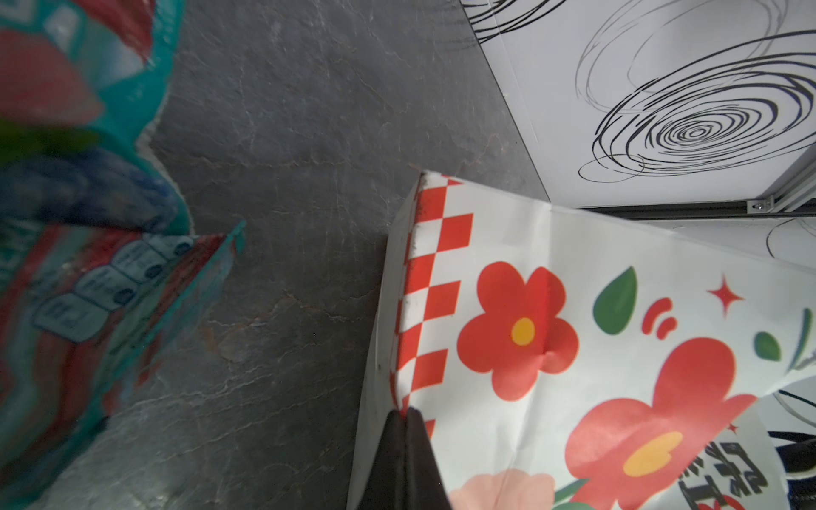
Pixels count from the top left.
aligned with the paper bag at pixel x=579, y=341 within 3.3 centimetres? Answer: No
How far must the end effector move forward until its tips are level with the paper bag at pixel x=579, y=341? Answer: 1.9 centimetres
